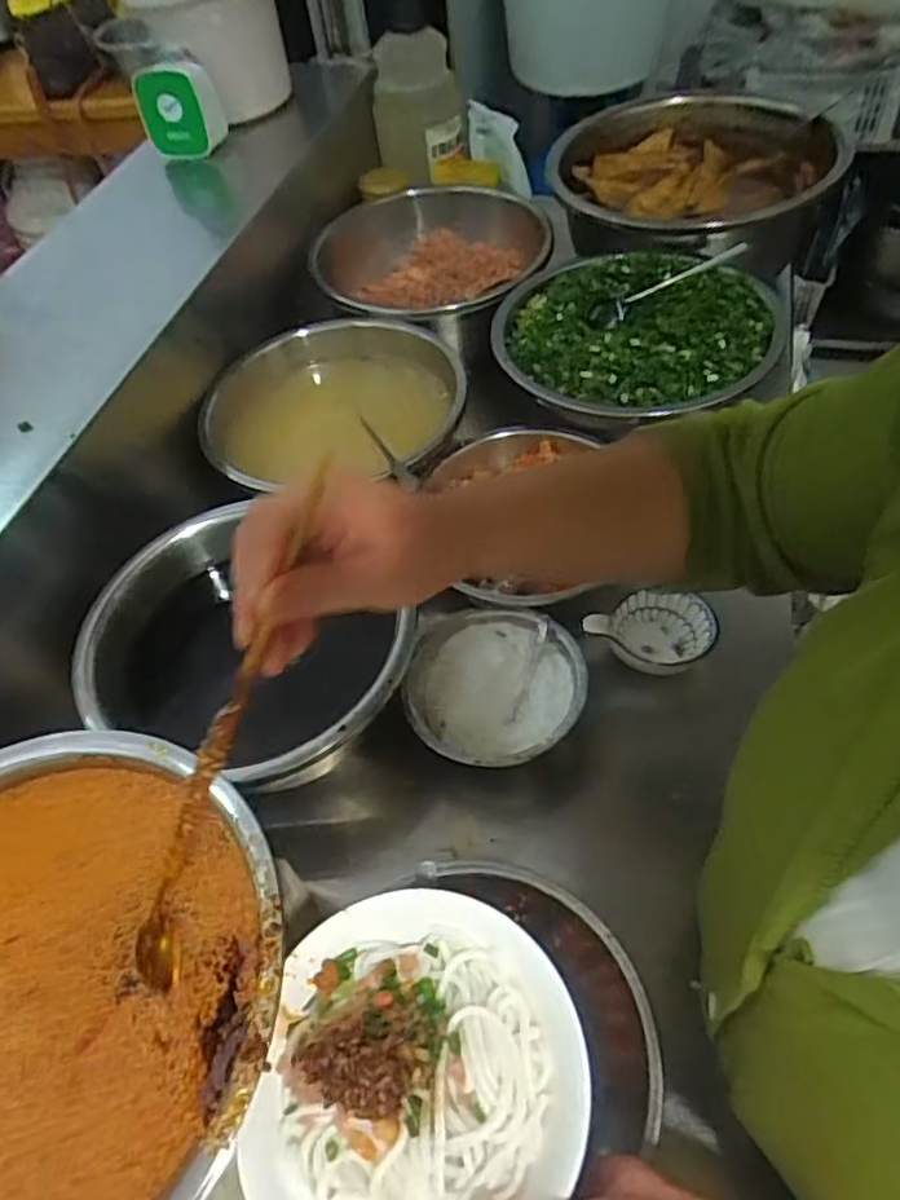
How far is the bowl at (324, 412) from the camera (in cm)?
81.8
